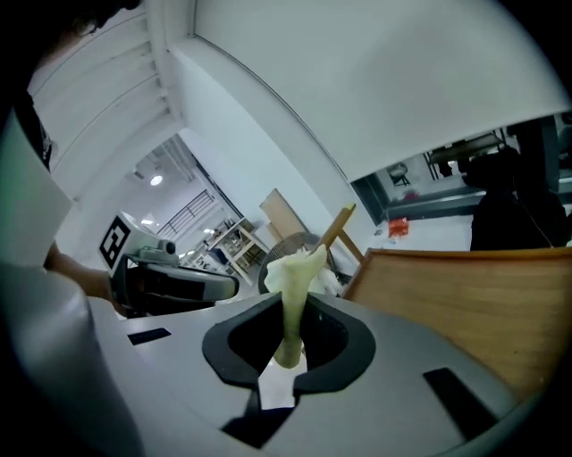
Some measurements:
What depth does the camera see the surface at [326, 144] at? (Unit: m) Estimated at 0.612 m.
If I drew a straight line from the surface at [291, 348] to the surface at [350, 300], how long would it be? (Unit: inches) Close to 9.0 in.
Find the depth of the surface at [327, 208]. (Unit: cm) The surface at [327, 208] sits about 65.0 cm away.
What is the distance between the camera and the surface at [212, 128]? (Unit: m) Approximately 0.917 m.
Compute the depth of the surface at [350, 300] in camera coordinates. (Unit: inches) 10.5 in from the camera.
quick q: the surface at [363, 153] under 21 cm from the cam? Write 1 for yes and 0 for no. 0
